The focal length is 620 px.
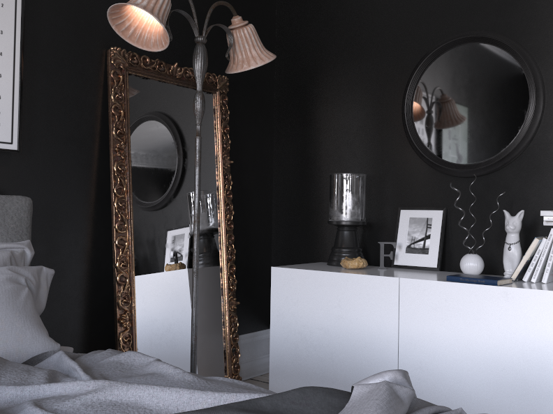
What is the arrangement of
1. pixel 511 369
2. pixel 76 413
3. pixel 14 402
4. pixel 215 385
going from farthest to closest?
1. pixel 511 369
2. pixel 215 385
3. pixel 14 402
4. pixel 76 413

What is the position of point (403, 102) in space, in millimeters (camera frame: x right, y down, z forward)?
(856, -706, 4115)

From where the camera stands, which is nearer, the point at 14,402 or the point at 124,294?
the point at 14,402

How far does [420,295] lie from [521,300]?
541 mm

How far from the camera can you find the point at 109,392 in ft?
5.78

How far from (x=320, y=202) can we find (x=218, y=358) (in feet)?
4.37

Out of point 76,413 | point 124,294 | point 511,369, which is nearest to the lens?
point 76,413

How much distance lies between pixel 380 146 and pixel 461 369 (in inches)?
66.1

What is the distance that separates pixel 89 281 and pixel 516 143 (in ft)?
8.59

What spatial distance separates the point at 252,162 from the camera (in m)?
4.68

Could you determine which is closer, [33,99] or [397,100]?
[33,99]

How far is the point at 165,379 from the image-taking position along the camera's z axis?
6.59ft

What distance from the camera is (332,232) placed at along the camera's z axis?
4509mm

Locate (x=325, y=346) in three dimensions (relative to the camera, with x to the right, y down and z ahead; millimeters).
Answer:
(294, 845, 3745)

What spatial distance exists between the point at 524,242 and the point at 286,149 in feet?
6.31

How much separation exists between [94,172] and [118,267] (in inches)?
22.4

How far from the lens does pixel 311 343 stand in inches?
150

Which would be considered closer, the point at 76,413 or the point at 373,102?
the point at 76,413

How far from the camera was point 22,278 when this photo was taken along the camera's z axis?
2638mm

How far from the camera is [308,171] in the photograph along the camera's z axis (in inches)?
183

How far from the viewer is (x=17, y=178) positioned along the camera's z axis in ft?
10.7

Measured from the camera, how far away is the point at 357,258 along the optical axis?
389cm

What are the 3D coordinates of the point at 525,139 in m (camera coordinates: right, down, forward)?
(1.47, -0.40, 3.60)
